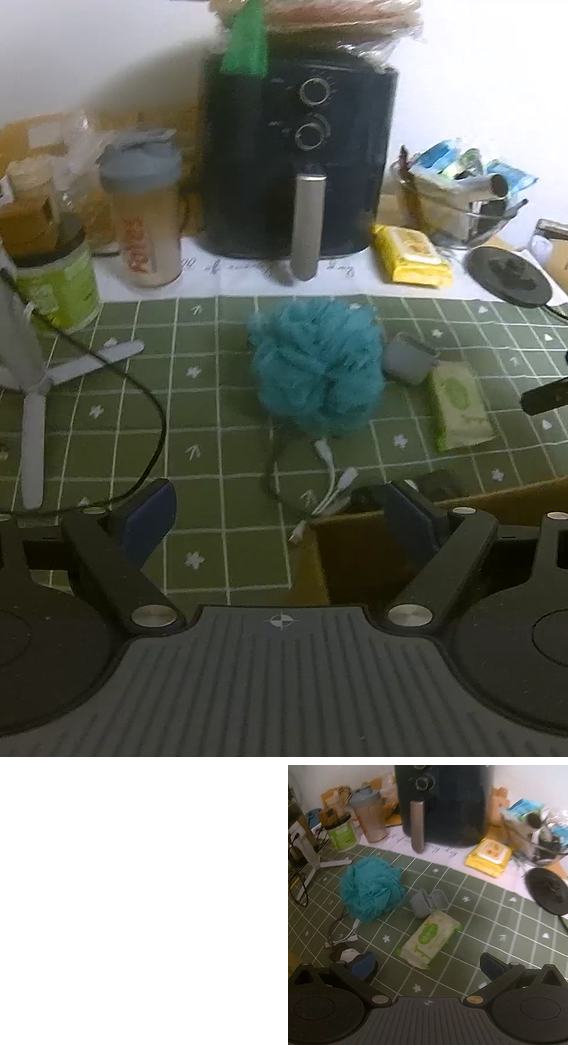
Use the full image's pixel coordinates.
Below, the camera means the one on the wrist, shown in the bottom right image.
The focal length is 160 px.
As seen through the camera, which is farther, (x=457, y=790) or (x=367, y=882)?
(x=457, y=790)

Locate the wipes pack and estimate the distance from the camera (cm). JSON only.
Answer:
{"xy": [430, 937], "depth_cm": 26.3}

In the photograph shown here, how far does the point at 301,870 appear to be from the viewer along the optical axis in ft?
1.520

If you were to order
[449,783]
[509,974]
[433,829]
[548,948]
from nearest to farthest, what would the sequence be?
[509,974]
[548,948]
[449,783]
[433,829]

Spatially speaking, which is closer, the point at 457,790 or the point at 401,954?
the point at 401,954

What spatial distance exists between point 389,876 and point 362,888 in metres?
0.052

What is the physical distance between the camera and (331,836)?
1.383ft

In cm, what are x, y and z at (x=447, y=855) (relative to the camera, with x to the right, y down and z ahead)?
(5.3, -13.4, 41.7)

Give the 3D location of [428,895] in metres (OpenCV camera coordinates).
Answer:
(0.002, -0.018, 0.335)

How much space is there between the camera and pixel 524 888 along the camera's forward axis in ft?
1.108

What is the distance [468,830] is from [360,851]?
332mm

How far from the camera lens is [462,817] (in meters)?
0.346

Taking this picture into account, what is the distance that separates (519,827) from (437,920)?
264 millimetres

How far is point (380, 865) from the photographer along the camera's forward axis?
27.9 cm

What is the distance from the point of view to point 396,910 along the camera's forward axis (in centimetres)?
32.4

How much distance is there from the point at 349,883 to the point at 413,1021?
11.19 inches

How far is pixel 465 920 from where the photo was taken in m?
0.301

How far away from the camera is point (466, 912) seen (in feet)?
1.019
